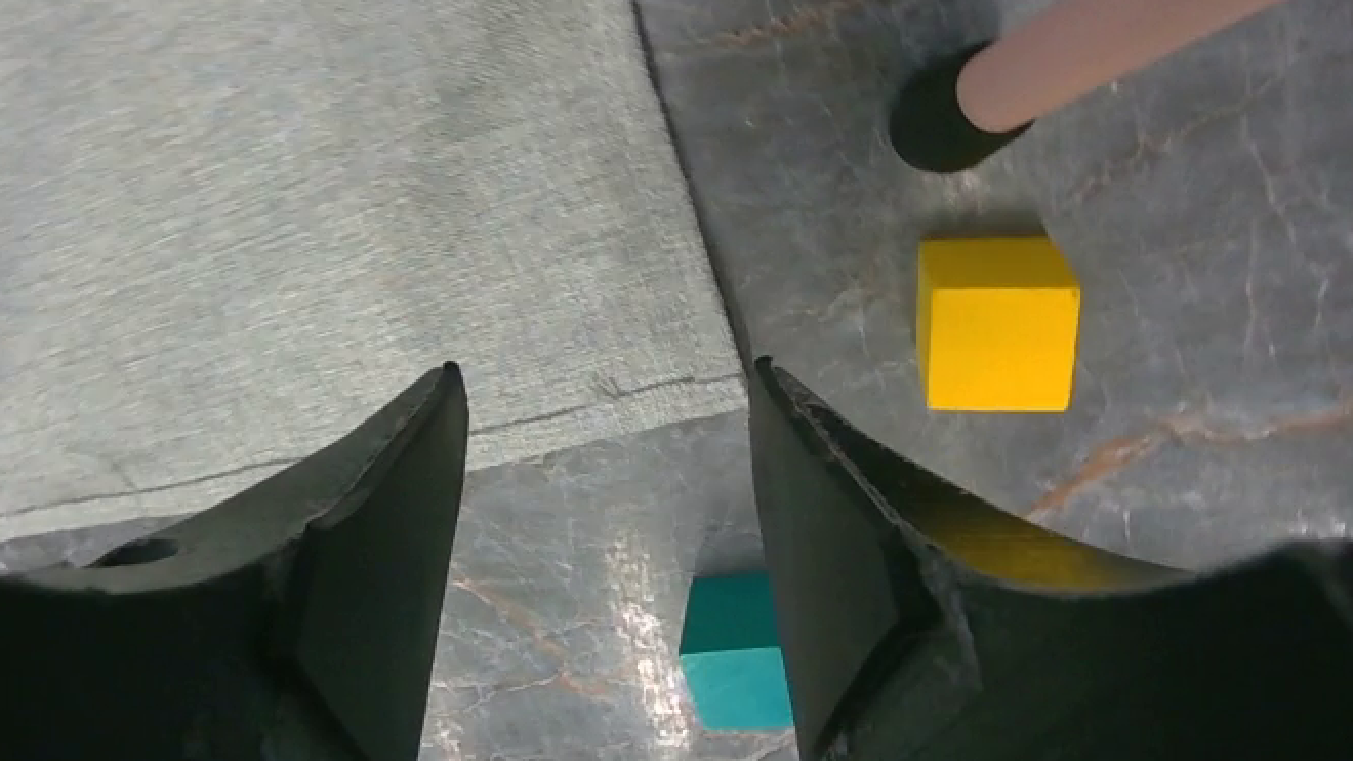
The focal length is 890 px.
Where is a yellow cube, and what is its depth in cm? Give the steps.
Pixel: (997, 321)
Endpoints: (999, 236), (999, 411)
Span in pixels = 411 - 236 = 175 px
Physical span: about 3.4 cm
Depth = focal length * physical span / span in pixels = 890 * 3.4 / 175 = 17.3 cm
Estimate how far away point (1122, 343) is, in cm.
18.0
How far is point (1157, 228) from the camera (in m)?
0.17
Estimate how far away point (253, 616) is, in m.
0.06
